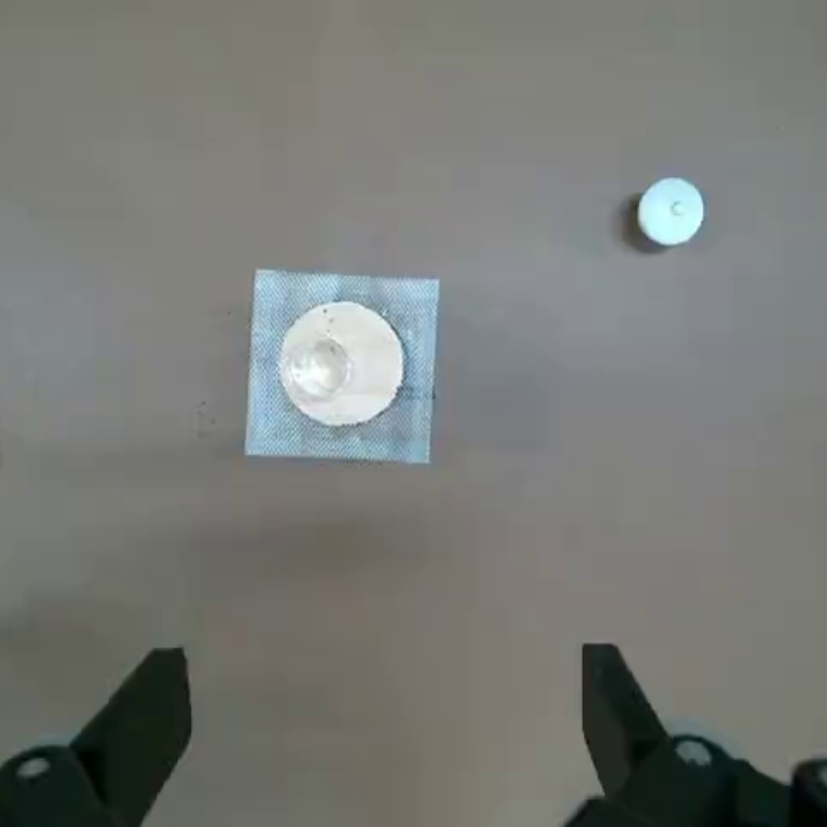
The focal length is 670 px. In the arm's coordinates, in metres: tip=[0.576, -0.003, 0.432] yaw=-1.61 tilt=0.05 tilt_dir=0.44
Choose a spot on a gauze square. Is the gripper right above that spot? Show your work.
Gauze square: at (405, 431)
Going straight down, the gripper lands at: (427, 463)
Offset right in the image ≈ -0.015 m
Offset up in the image ≈ 0.022 m
Image right, in the arm's axes = (cos(yaw), sin(yaw)) = (cos(-1.61), sin(-1.61)) = (-0.039, -0.999)
Image up, in the arm's axes = (-sin(yaw), cos(yaw)) = (0.999, -0.039)
Move = offset right × image right + offset up × image up = -0.015 × (-0.039, -0.999) + 0.022 × (0.999, -0.039) = (0.023, 0.014) m
New position = tip + move = (0.576, -0.003) + (0.023, 0.014) = (0.599, 0.011) m
Length of the move = √(0.023² + 0.014²) = 0.027 m
Lined up (within 0.02 m)? 0.027 ≥ 0.02, so no
